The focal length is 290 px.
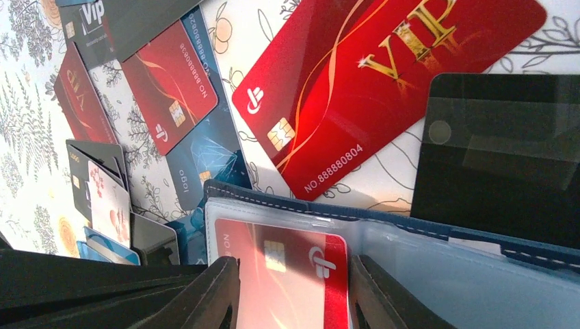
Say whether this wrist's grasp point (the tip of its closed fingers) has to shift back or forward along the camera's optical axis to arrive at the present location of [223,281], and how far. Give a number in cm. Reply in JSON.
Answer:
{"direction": "back", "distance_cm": 1.8}

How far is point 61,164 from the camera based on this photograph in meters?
0.237

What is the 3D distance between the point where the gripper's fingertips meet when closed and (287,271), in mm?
7

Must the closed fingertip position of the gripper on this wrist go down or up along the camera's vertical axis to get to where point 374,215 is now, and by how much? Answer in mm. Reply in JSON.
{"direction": "up", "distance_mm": 18}

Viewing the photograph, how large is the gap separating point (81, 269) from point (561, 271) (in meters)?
0.144

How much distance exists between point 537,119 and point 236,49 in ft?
0.324

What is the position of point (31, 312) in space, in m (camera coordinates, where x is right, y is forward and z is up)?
(-0.082, 0.092, -0.046)

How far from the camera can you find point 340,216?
0.313 ft

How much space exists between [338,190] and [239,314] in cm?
6.7

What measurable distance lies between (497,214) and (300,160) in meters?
0.061

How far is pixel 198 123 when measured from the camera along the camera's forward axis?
13.4cm

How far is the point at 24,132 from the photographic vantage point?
272 millimetres

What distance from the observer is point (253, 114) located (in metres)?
0.116

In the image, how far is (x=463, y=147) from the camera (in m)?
0.078

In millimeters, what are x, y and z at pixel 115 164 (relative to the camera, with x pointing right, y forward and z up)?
(-109, 181, 2)

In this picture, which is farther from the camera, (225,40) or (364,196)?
(225,40)

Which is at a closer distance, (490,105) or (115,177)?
(490,105)

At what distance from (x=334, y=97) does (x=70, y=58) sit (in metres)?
0.192

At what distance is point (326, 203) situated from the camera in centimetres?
10.5

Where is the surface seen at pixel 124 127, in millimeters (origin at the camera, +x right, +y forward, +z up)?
(-98, 171, 23)

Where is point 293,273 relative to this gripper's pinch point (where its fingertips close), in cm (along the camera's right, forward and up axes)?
(-0.1, 0.5, -0.2)

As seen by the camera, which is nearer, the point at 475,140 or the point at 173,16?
the point at 475,140

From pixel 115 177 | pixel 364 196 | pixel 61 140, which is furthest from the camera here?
pixel 61 140

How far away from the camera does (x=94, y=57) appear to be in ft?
0.576

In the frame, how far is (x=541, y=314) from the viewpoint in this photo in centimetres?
6.9

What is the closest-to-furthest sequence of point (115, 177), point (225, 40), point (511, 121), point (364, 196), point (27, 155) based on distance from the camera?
point (511, 121), point (364, 196), point (225, 40), point (115, 177), point (27, 155)

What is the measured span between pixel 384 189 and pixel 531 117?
0.041 metres
